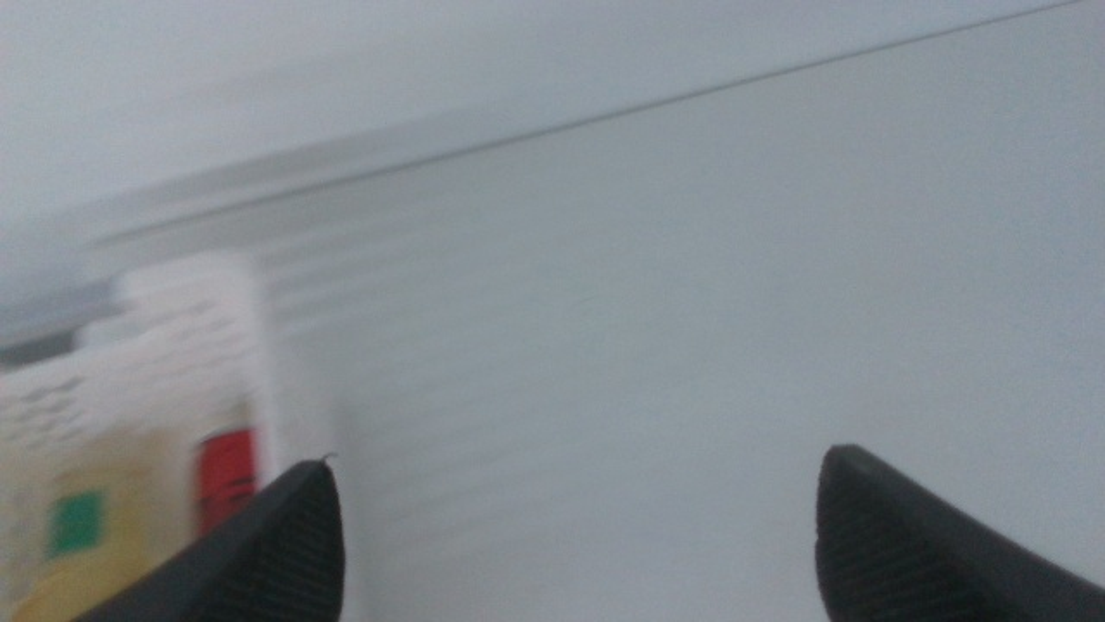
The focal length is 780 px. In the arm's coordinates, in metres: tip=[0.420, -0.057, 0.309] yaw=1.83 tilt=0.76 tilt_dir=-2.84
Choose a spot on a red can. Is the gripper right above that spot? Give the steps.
Red can: pixel (227, 479)
Going straight down, the gripper lands at: (600, 589)
Offset right in the picture ≈ -0.181 m
Offset up in the picture ≈ 0.057 m
Picture right, in the arm's axes = (cos(yaw), sin(yaw)) = (cos(1.83), sin(1.83)) = (-0.256, 0.967)
Picture up, in the arm's axes = (-sin(yaw), cos(yaw)) = (-0.967, -0.256)
Move = offset right × picture right + offset up × picture up = -0.181 × (-0.256, 0.967) + 0.057 × (-0.967, -0.256) = (-0.009, -0.190) m
Target = tip + move = (0.420, -0.057) + (-0.009, -0.190) = (0.411, -0.247) m
Length of the move = √((-0.009)² + (-0.190)²) = 0.190 m
Lined up (within 0.02 m)? 0.190 ≥ 0.02, so no
